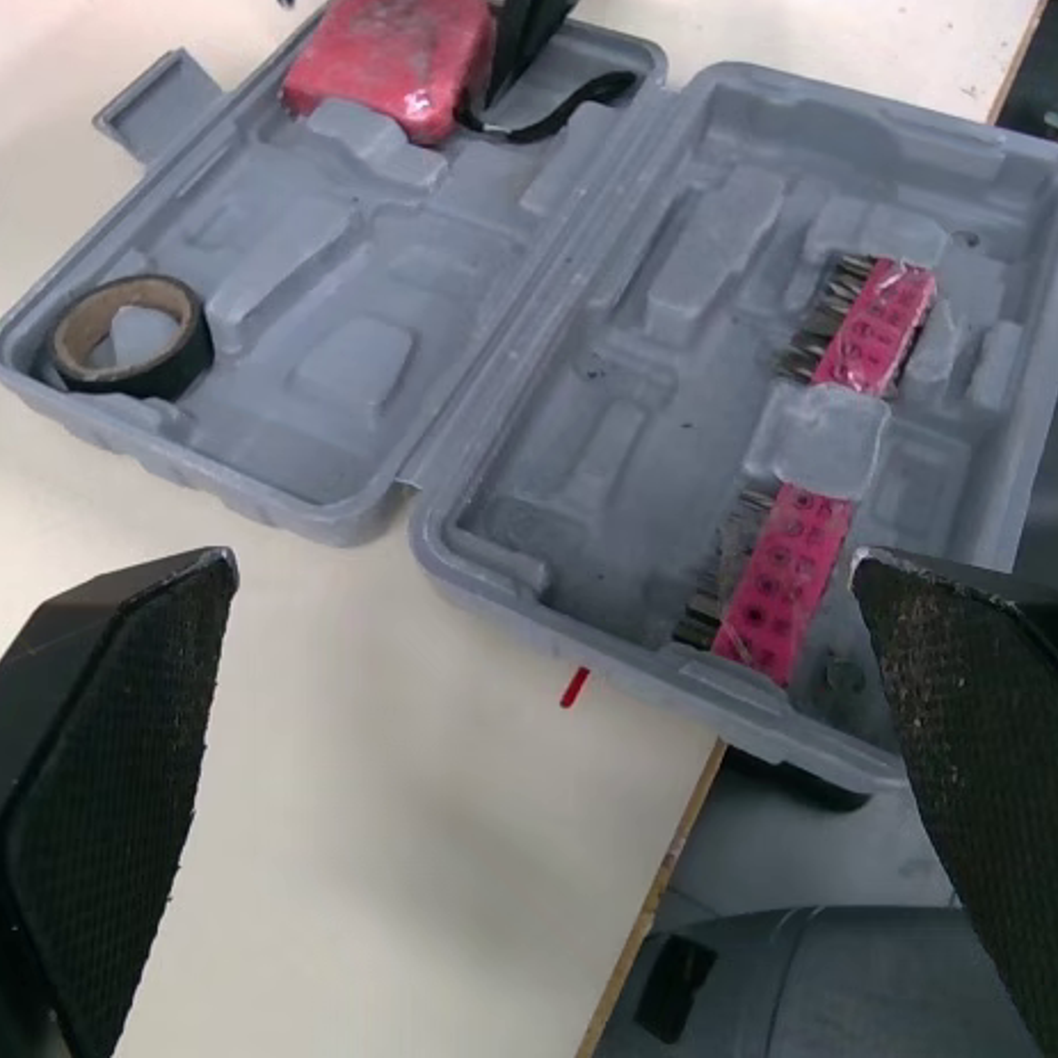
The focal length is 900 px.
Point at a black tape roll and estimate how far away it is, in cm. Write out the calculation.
Location: (163, 378)
Opposite edges: (53, 337), (209, 337)
Apparent size = 209 - 53 = 156 px
Actual size ≈ 4.3 cm
Depth = focal length · actual size / apparent size = 900 · 4.3 / 156 = 24.8 cm
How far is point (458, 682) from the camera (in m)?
0.197
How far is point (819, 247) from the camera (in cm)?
24.4
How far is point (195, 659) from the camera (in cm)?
8.8
